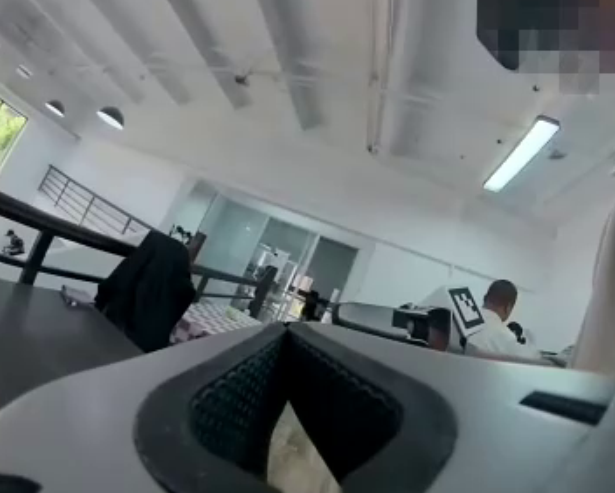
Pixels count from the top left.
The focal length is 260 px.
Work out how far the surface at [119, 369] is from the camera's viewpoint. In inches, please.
2.7
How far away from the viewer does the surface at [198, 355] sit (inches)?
3.3
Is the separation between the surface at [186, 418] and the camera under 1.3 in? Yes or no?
No
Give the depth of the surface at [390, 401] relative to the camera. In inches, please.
2.8
